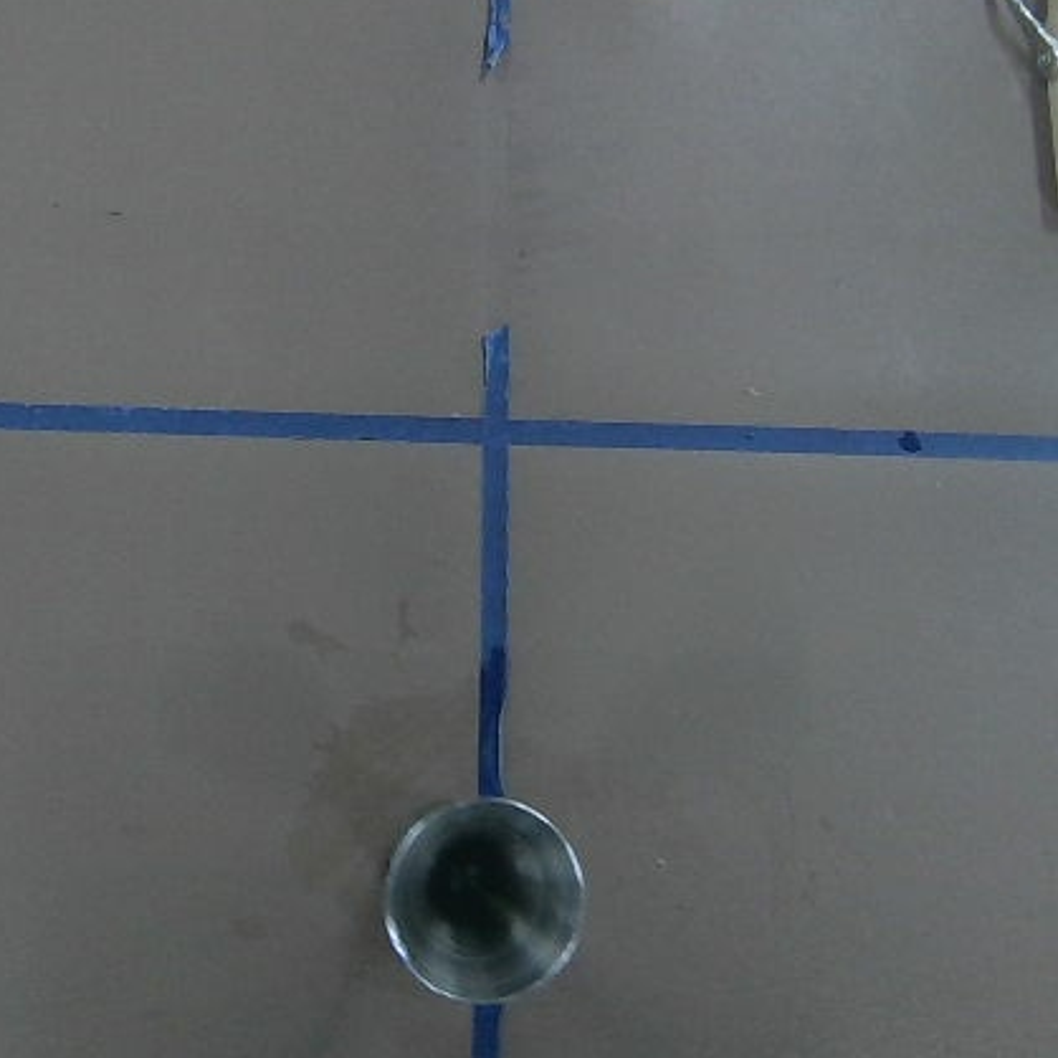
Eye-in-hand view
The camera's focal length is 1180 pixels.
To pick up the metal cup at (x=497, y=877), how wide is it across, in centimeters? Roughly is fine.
about 7 centimeters
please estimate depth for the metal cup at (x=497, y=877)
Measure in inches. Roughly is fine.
about 15 inches
